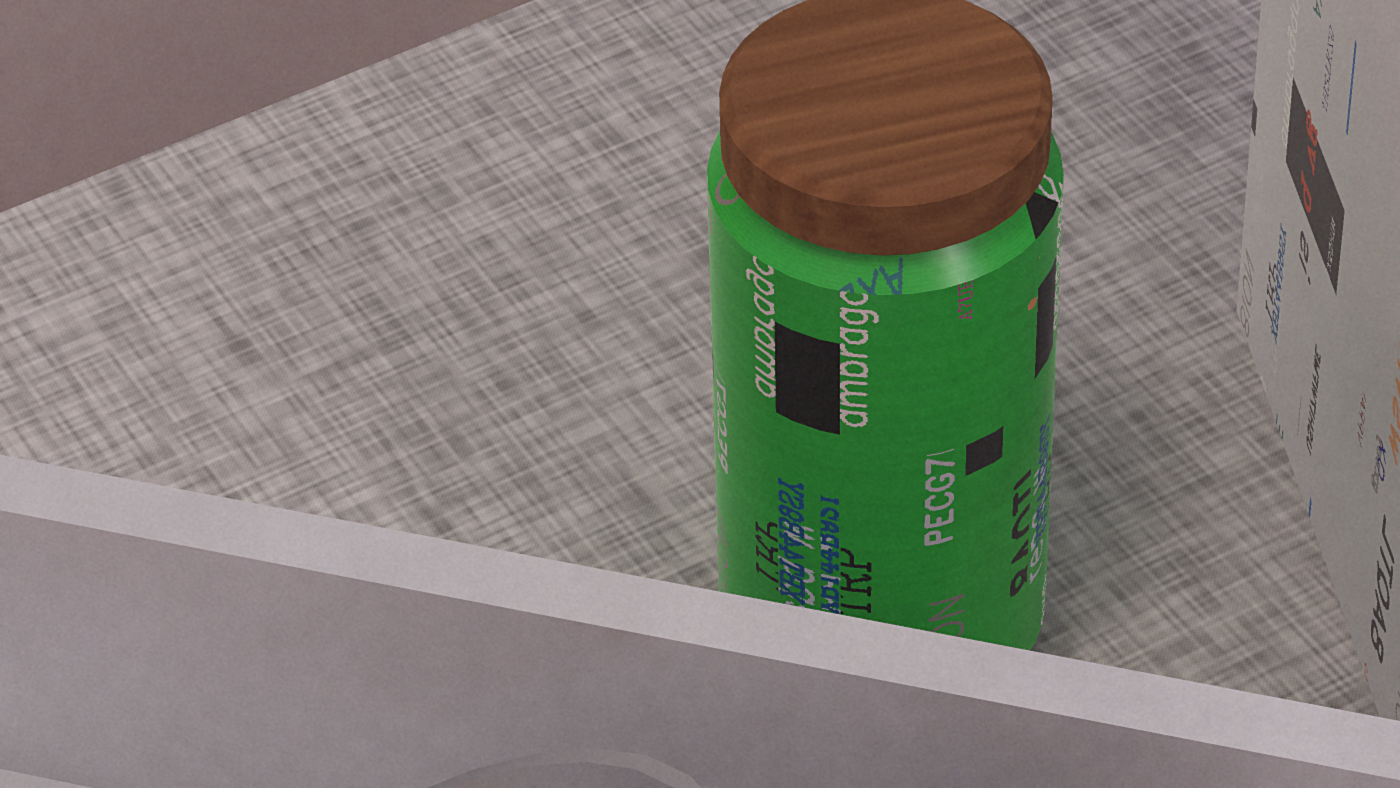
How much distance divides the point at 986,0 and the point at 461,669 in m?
0.272

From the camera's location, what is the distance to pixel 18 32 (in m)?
1.253

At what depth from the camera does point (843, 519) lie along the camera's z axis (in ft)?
2.788

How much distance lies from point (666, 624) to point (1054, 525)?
0.140 m

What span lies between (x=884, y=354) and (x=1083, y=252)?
0.173 m

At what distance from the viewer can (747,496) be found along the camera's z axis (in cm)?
86.2

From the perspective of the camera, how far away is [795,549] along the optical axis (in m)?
0.861

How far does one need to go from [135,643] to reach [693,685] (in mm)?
105

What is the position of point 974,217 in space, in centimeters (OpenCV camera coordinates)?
(4.6, -3.0, 80.6)

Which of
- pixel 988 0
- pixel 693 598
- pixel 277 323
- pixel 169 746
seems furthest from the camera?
pixel 988 0

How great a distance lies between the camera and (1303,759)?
787 millimetres

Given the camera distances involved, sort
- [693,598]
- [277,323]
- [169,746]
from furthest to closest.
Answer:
[277,323]
[169,746]
[693,598]

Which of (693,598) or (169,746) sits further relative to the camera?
(169,746)

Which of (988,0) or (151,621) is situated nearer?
(151,621)

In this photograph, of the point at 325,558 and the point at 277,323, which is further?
the point at 277,323

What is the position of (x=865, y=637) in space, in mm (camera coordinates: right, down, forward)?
(28, 41, 808)

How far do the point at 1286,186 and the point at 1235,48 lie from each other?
0.404ft

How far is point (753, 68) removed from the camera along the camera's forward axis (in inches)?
32.34

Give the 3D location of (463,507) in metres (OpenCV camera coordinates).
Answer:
(-0.046, 0.022, 0.936)

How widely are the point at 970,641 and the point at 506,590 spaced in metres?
0.080

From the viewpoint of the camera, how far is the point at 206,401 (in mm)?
959

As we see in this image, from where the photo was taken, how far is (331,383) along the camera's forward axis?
96.1 centimetres

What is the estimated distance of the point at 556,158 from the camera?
100.8 centimetres
